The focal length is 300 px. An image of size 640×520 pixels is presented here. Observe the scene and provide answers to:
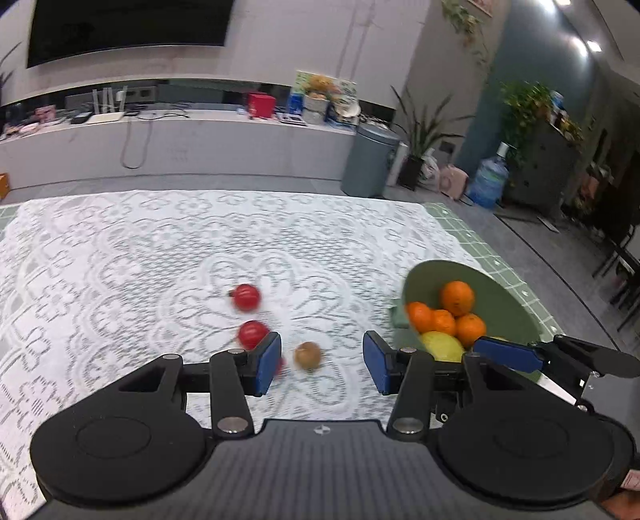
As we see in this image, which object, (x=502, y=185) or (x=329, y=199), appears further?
(x=502, y=185)

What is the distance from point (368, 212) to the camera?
59.9 centimetres

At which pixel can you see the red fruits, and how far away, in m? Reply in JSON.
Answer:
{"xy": [246, 297], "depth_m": 0.316}

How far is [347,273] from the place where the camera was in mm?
427

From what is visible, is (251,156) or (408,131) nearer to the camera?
(251,156)

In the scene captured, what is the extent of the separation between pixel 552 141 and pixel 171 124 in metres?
3.131

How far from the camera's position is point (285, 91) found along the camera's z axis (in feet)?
5.137

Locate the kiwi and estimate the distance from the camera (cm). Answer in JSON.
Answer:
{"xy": [307, 354], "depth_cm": 28.0}

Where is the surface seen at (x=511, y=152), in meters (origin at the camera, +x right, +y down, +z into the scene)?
(1.661, -1.008, 2.088)

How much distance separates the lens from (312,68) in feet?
4.885

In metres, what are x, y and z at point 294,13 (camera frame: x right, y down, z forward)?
(-0.150, -1.411, 1.210)

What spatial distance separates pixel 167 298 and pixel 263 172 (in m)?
1.390

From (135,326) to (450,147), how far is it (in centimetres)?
255.2

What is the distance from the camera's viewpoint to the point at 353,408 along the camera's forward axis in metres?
0.266

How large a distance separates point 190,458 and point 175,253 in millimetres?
374

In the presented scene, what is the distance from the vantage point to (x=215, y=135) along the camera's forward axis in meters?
1.349

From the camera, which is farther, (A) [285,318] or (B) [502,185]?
(B) [502,185]

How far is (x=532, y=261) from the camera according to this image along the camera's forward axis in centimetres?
171.1

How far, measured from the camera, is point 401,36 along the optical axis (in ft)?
4.789
